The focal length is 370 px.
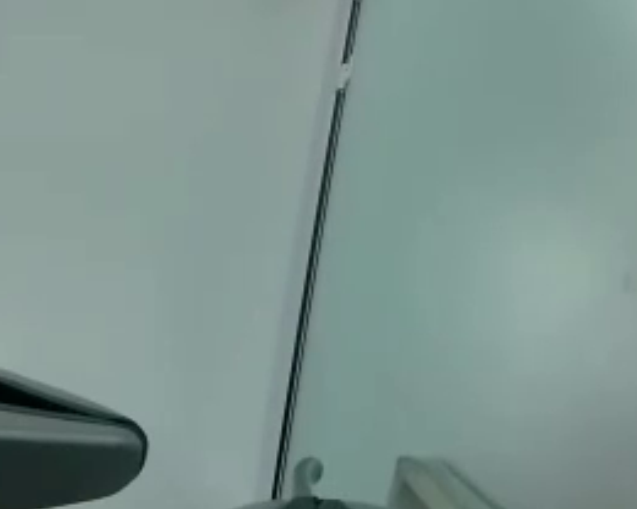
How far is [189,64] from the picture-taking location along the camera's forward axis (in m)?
0.834

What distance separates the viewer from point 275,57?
0.928m

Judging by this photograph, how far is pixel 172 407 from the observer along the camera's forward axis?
74.8cm

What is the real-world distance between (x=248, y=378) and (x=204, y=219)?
0.382m

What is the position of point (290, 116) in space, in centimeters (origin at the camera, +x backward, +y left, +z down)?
(-93.4, 7.1, -35.2)

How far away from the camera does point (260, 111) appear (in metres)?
0.901

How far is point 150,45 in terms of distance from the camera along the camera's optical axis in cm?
80.6

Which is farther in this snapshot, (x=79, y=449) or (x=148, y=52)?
(x=148, y=52)

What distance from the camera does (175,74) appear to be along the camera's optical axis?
32.32 inches

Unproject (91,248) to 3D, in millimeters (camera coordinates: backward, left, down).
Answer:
(-716, 475, -26)

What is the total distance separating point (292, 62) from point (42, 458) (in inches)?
40.80

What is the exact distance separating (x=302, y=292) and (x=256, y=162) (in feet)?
1.082

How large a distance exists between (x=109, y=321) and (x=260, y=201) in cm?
43.6

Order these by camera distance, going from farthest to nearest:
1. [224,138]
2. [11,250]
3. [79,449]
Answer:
[224,138] > [11,250] > [79,449]

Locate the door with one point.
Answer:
(594, 196)

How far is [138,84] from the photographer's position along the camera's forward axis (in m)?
0.789

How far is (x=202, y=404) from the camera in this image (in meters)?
0.779

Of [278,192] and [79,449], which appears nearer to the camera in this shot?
[79,449]
